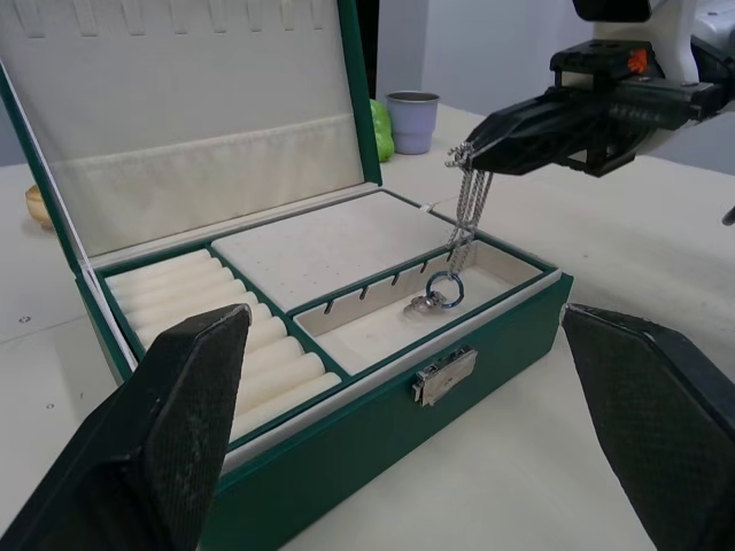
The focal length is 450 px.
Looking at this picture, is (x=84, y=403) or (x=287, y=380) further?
(x=84, y=403)

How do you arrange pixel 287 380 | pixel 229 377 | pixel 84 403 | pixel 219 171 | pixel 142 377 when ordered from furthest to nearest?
pixel 219 171
pixel 84 403
pixel 287 380
pixel 229 377
pixel 142 377

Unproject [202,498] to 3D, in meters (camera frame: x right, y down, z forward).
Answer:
(-0.026, 0.035, 0.072)

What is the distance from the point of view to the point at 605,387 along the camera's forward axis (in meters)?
0.084

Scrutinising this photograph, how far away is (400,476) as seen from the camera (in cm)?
21.3

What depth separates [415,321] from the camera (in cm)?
24.6

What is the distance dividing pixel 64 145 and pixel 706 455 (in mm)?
295

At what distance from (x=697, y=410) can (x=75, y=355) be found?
317 millimetres

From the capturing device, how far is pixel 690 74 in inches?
8.10

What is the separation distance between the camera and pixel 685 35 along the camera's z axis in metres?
0.201

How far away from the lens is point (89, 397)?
25.1 centimetres

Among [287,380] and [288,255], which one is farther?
[288,255]

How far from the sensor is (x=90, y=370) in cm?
26.9

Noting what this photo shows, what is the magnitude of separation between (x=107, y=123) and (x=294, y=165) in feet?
0.405

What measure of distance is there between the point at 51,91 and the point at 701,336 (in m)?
0.433

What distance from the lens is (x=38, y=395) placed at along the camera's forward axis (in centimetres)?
25.1

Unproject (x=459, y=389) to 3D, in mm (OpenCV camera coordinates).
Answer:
(47, 56, 227)

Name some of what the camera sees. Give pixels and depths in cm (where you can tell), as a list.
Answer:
- ring pendant (442, 289)
- tray (342, 282): 24.9 cm
- silver chain (465, 218)
